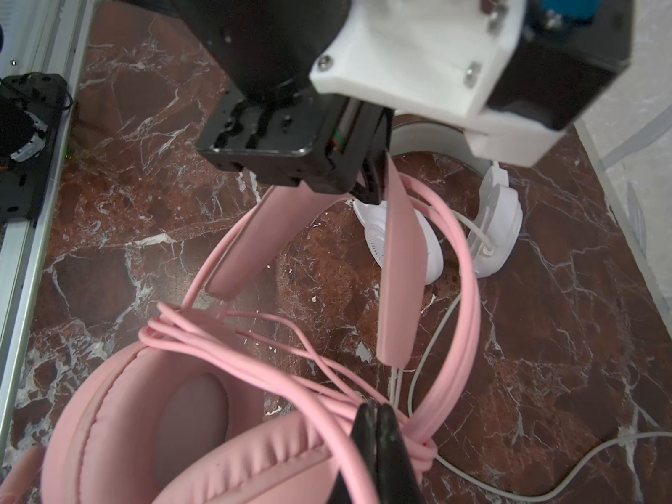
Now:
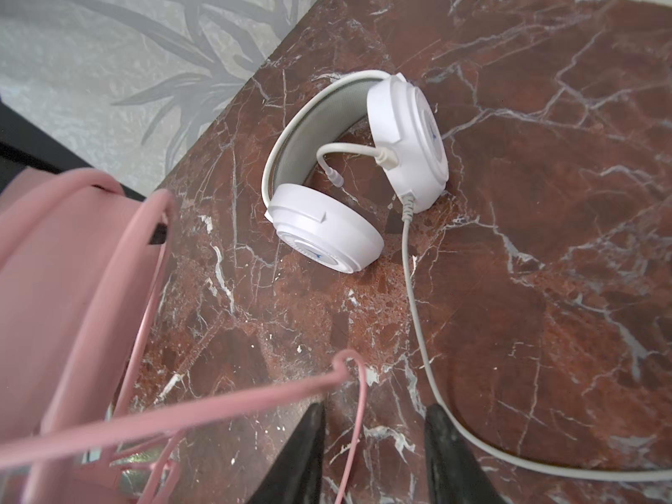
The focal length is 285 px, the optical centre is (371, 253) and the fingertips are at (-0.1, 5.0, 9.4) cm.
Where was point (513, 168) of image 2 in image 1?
[520, 287]
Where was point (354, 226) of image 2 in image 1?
[441, 260]
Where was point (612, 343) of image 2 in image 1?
[512, 420]
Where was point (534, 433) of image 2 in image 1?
[450, 444]
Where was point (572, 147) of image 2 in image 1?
[554, 301]
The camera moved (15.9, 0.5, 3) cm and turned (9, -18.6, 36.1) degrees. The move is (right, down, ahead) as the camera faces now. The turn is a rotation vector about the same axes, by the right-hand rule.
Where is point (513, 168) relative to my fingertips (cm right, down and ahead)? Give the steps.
In image 1: (520, 287)
Lens distortion: small
With the camera's turn undone = (520, 287) rotated by (-9, 18.6, -36.1) degrees = (666, 190)
Shift in x = 666 - 513 = 153 px
Pixels from centre = 666 - 371 = 295 px
Depth = (focal length · move right - pixels from centre · move ahead) / shift = (285 · 15.9 - 295 · 3) / 153 = (4531.5 - 885) / 153 = 3646.5 / 153 = 23.8 cm
Right of the camera ≈ 11.9 cm
Down from the camera ≈ -6.7 cm
From the fingertips = (right, down, depth) - fingertips = (11.9, -6.7, 23.8) - (-0.1, 5.0, 9.4) = (12.0, -11.7, 14.4) cm
Between the fingers? no
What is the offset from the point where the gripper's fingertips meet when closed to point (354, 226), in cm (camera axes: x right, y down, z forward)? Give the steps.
In image 1: (441, 260)
Lens distortion: small
With the camera's turn undone = (441, 260) rotated by (-9, 18.6, -36.1) degrees = (549, 226)
Shift in x = 549 - 354 = 195 px
Pixels from centre = 549 - 371 = 178 px
Depth = (focal length · move right - pixels from centre · move ahead) / shift = (285 · 15.9 - 178 · 3) / 195 = (4531.5 - 534) / 195 = 3997.5 / 195 = 20.5 cm
Right of the camera = (x - centre x) · depth / focal length = (354 - 371) · 20.5 / 285 = -1.2 cm
Down from the camera = (y - centre y) · depth / focal length = (226 - 253) · 20.5 / 285 = -1.9 cm
From the fingertips = (right, down, depth) - fingertips = (-1.2, -1.9, 20.5) - (-0.1, 5.0, 9.4) = (-1.1, -6.9, 11.1) cm
Between the fingers? no
